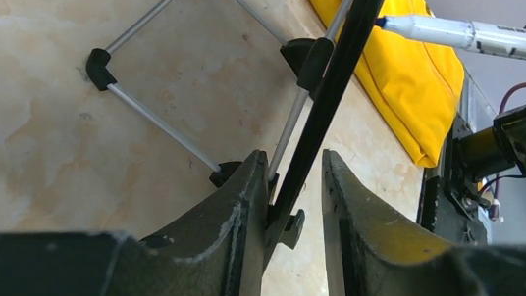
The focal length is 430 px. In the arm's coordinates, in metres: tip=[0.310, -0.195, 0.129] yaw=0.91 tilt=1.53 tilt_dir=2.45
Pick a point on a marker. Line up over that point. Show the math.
Marker: at (459, 34)
Spot straight below the gripper: (140, 246)
Error right in the picture ≈ 0.014 m
Error up in the picture ≈ 0.024 m
Picture right, in the arm's axes = (cos(yaw), sin(yaw)) = (cos(0.91), sin(0.91)) = (0.614, 0.790)
Picture up, in the arm's axes = (-sin(yaw), cos(yaw)) = (-0.790, 0.614)
Move = error right × picture right + error up × picture up = 0.014 × (0.614, 0.790) + 0.024 × (-0.790, 0.614) = (-0.010, 0.026) m
Target = tip + move = (0.310, -0.195) + (-0.010, 0.026) = (0.300, -0.169) m
Distance to move = √((-0.010)² + 0.026²) = 0.028 m
Lined up to begin with (within 0.02 m)? 0.028 ≥ 0.02, so no
